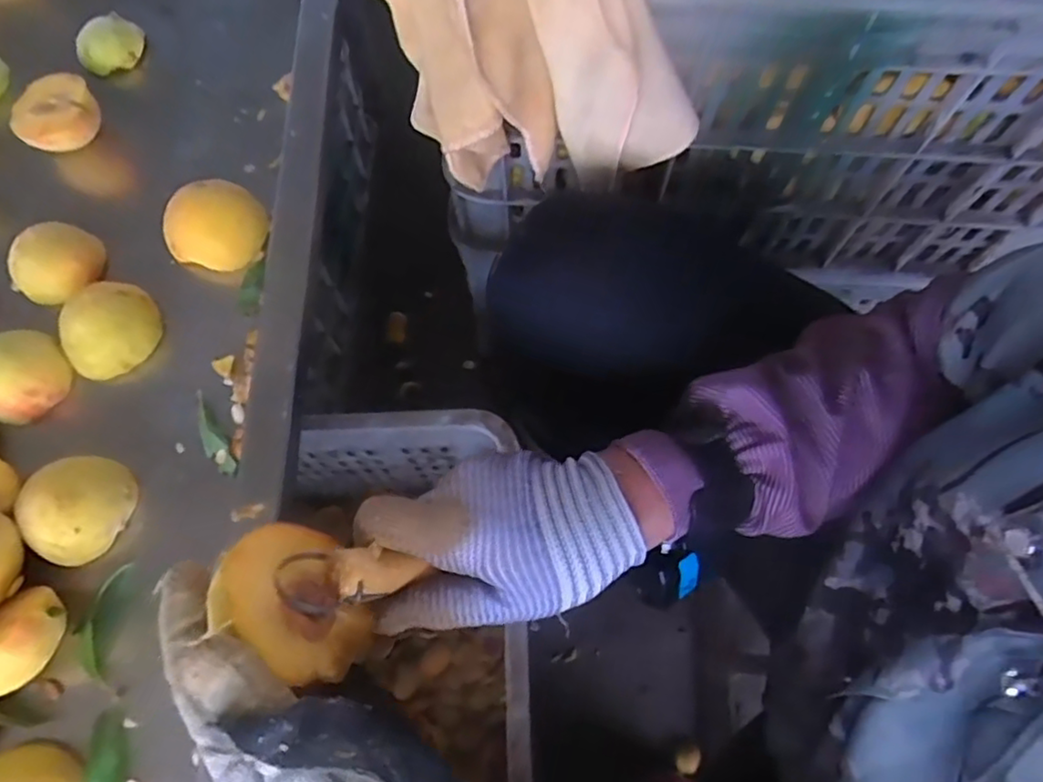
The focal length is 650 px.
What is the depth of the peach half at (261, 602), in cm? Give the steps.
Edges: (207, 614), (373, 614)
True span ≈ 7.4 cm
Span in the image = 373 − 207 = 166 px
Distance from the camera = focal length × true span / span in the image = 650 × 7.4 / 166 = 29.0 cm
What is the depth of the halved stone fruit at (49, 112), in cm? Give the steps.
Edges: (11, 113), (101, 113)
True span ≈ 7.0 cm
Span in the image = 101 − 11 = 90 px
Distance from the camera = focal length × true span / span in the image = 650 × 7.0 / 90 = 50.6 cm
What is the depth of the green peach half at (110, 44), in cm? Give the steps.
Edges: (75, 43), (145, 43)
True span ≈ 5.8 cm
Span in the image = 145 − 75 = 70 px
Distance from the camera = focal length × true span / span in the image = 650 × 5.8 / 70 = 53.9 cm
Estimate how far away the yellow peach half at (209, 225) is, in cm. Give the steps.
Edges: (162, 225), (269, 225)
True span ≈ 7.5 cm
Span in the image = 269 − 162 = 107 px
Distance from the camera = focal length × true span / span in the image = 650 × 7.5 / 107 = 45.6 cm
